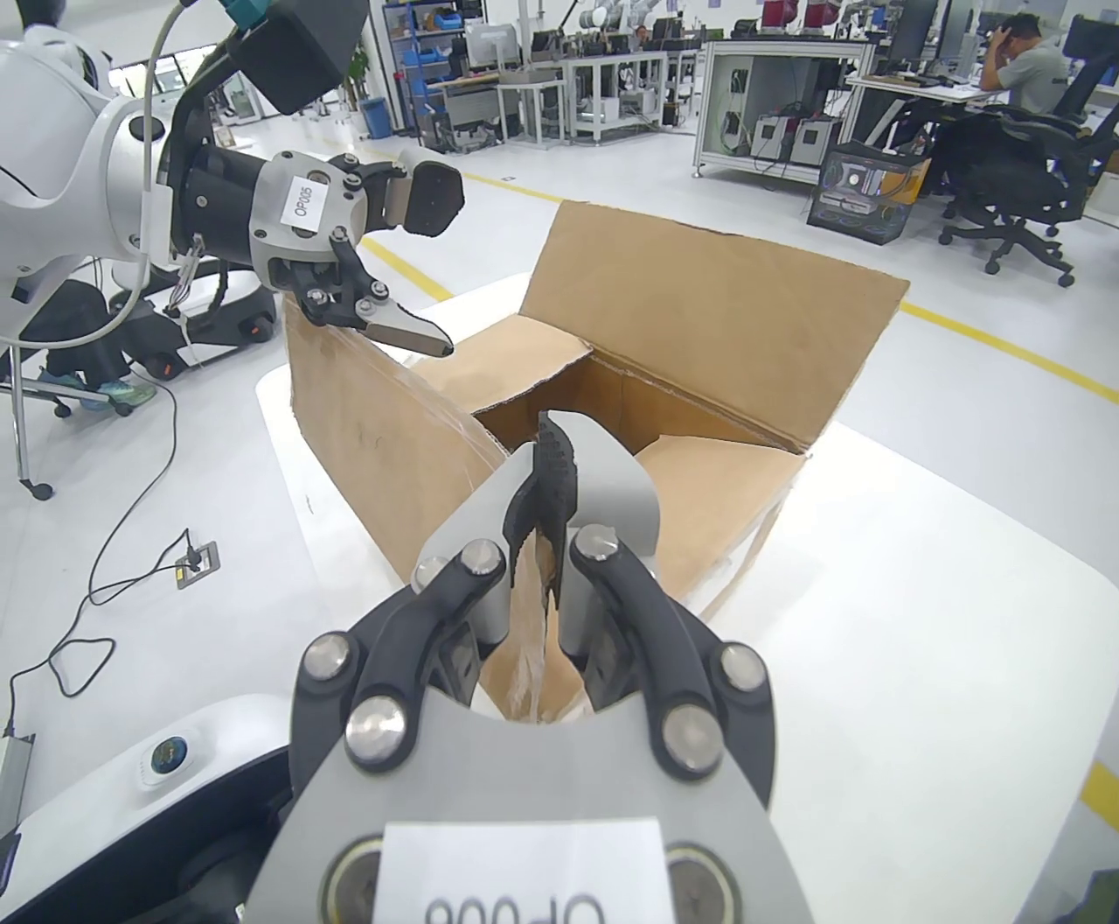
**Moving the box seen at column 864, row 193 away from the photo's centre by pushing: which side is the pusher on, left or right?**
left

**On which side should I place a label so it sits over the box seen at column 864, row 193, left or right?**
right

